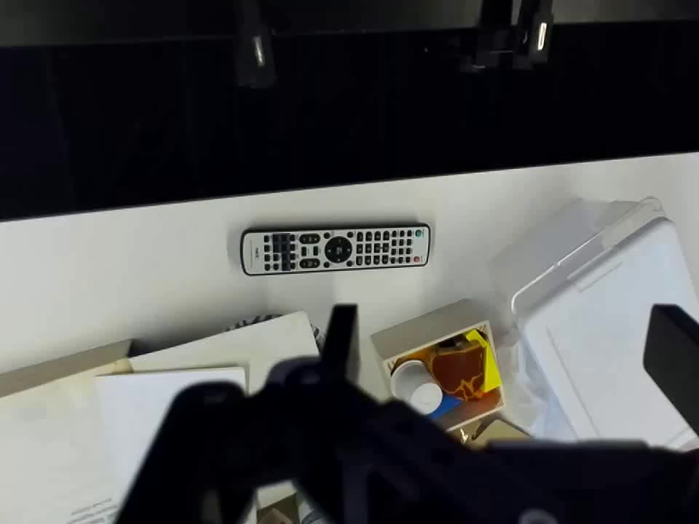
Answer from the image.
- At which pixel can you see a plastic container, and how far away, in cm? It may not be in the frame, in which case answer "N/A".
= (549, 244), 59 centimetres
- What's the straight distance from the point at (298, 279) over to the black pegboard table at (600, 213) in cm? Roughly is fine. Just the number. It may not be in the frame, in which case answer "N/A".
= N/A
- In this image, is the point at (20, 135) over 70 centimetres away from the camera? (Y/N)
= Y
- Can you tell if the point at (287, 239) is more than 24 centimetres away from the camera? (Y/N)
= Y
